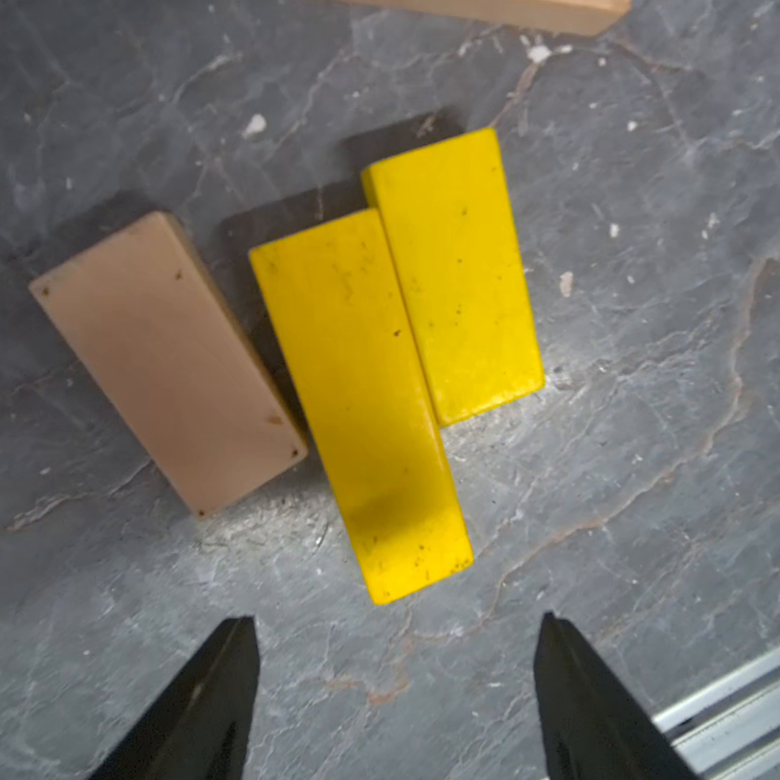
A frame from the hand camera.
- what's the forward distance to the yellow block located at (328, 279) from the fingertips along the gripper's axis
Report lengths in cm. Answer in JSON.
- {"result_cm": 4.1}
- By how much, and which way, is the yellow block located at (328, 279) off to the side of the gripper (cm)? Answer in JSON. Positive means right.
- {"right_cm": -1.3}
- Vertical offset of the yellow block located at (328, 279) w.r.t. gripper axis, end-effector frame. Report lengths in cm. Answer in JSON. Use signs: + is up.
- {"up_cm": 5.6}
